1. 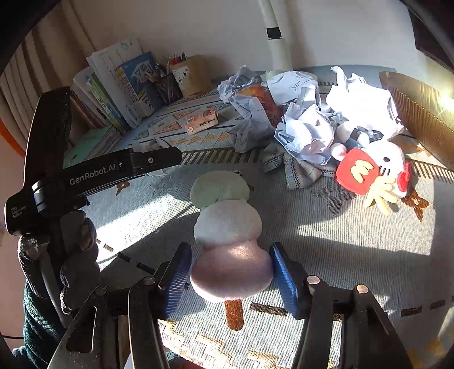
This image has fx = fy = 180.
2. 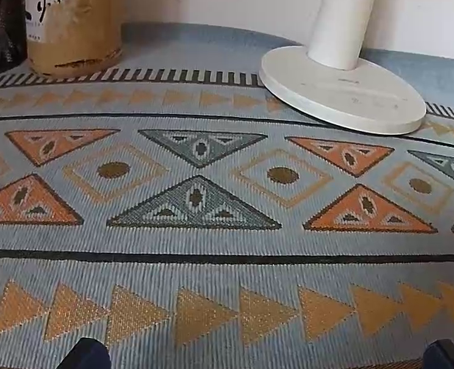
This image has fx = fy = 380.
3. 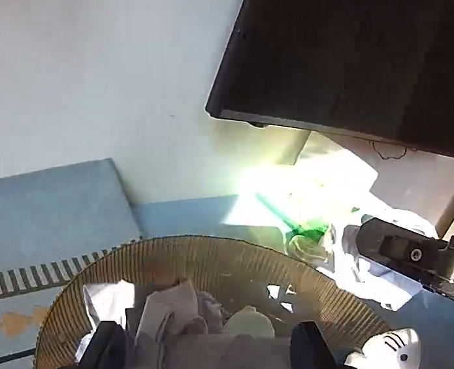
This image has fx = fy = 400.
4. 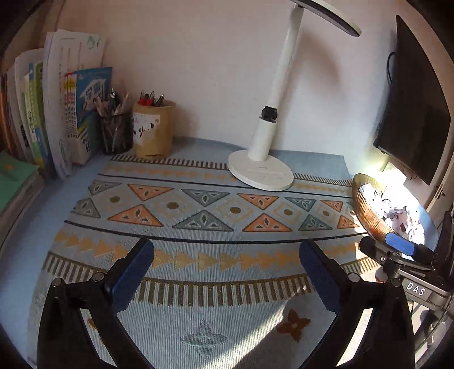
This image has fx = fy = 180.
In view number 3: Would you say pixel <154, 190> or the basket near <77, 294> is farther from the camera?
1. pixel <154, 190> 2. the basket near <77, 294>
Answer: 1
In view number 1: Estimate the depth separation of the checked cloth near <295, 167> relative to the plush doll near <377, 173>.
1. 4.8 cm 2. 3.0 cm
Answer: 1
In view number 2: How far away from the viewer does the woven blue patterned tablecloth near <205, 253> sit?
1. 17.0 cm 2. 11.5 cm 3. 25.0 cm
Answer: 1
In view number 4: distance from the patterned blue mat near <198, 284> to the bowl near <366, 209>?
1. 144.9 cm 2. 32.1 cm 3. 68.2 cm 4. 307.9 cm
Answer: 2
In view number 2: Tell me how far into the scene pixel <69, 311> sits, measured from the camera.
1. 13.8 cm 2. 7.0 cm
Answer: 1
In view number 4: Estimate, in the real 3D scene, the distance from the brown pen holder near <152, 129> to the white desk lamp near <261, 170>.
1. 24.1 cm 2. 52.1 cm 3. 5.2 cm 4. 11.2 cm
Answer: 1
